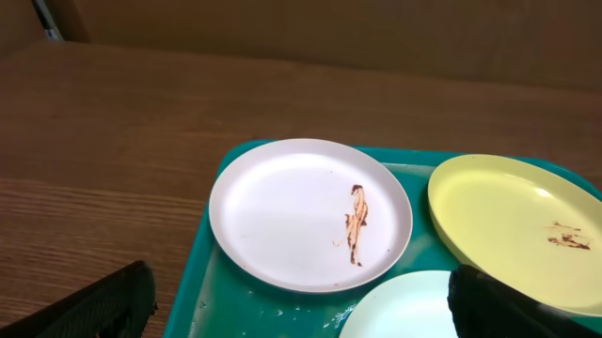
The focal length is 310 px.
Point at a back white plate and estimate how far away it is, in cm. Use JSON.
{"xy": [310, 211], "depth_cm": 29.5}
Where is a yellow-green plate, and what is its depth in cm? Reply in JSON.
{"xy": [513, 225], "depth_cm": 30.0}
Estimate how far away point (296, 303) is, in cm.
22.9
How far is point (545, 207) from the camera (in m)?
0.321
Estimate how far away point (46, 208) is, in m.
0.283
